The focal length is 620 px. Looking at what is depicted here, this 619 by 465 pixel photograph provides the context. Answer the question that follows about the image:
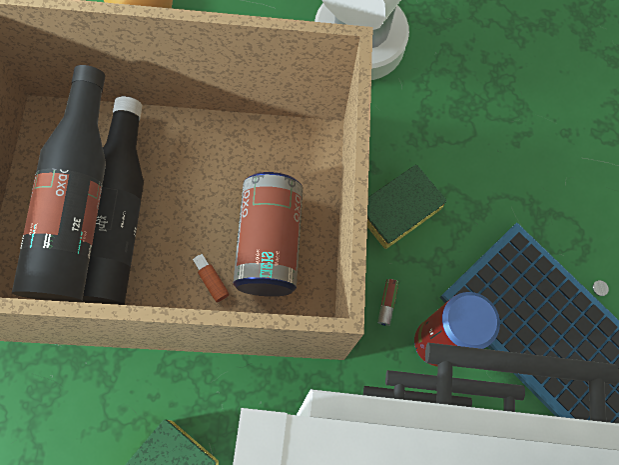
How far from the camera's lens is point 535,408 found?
65.7 cm

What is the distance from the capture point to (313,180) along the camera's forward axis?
2.389 feet

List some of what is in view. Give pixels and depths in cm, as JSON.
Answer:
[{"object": "bottle", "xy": [65, 199], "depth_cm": 57.8}, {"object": "plug", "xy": [211, 279], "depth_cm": 67.1}, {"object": "can", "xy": [459, 324], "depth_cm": 54.7}]

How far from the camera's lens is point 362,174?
1.806 ft

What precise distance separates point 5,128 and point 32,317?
28.4cm

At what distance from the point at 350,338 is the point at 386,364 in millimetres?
154

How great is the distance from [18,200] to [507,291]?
1.824 ft

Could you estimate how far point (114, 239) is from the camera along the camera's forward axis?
638mm

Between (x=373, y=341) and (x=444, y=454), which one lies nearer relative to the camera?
(x=444, y=454)

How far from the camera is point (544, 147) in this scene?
0.759 meters

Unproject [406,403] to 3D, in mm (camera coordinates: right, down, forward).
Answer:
(42, 73, 263)

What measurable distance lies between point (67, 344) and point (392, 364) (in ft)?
1.128

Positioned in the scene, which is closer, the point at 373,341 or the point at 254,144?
the point at 373,341

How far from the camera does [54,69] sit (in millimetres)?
690

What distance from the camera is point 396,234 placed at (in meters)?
0.686

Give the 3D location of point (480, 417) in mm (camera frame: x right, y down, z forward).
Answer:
(74, 79, 262)

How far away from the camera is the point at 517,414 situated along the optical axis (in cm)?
26.3
